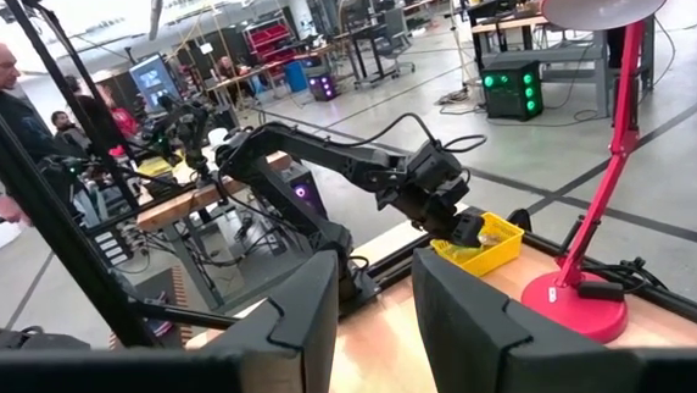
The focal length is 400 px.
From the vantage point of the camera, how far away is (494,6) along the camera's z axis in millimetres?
3790

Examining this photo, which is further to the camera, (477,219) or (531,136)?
(531,136)

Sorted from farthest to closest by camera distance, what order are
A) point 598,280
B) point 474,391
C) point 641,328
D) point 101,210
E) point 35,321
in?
1. point 35,321
2. point 101,210
3. point 598,280
4. point 641,328
5. point 474,391

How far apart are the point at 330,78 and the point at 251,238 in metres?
4.297

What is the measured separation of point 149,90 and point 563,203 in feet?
10.126

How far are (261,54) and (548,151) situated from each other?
439.3cm

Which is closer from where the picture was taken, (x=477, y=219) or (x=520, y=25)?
(x=477, y=219)

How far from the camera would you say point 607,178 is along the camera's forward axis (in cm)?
60.0

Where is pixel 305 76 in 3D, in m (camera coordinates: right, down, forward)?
(-0.707, -1.955, 6.446)

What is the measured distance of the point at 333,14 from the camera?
5.832 meters

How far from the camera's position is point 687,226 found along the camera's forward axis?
1.907 meters

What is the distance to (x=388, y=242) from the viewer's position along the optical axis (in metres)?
0.974

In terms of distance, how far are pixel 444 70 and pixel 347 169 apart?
569.8 cm

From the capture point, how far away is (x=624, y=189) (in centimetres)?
231.5

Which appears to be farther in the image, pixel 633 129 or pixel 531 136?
pixel 531 136

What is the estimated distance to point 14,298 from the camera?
3.493 m

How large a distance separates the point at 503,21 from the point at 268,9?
3.570m

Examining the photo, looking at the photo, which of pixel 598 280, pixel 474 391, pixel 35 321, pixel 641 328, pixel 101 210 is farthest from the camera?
pixel 35 321

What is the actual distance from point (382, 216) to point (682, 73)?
3000 mm

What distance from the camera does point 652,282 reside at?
61.3 cm

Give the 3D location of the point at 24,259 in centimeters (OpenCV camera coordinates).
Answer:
(-363.4, 70.6, 434.8)

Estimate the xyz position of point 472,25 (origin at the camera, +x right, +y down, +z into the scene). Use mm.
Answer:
(1196, -1657, 3839)

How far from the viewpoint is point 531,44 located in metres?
3.705
